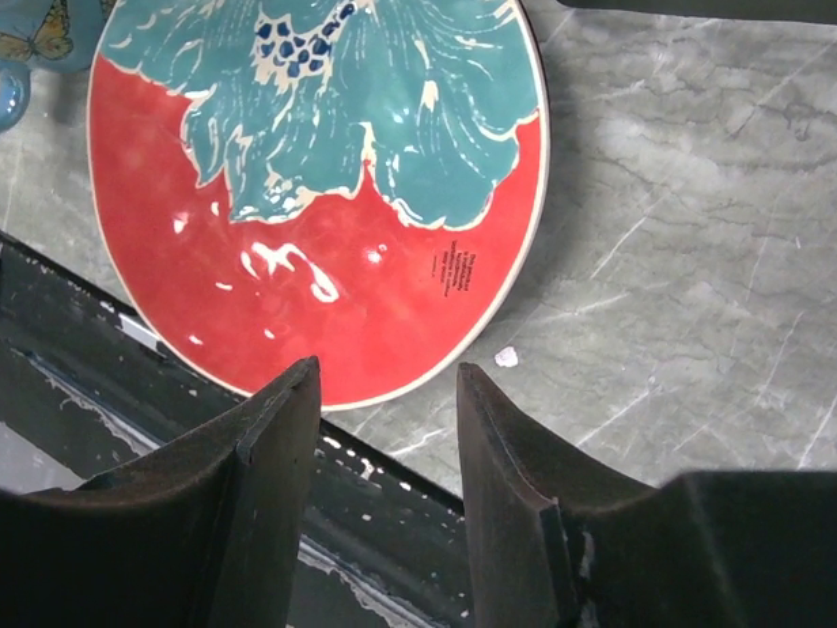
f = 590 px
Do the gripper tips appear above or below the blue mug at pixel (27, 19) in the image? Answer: The gripper tips appear below the blue mug at pixel (27, 19) in the image.
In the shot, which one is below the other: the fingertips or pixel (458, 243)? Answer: The fingertips appear below pixel (458, 243) in the shot.
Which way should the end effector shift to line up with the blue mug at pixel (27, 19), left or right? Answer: Left!
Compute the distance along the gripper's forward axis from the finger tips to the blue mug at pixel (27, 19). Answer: Roughly 183 mm ahead of the tips.
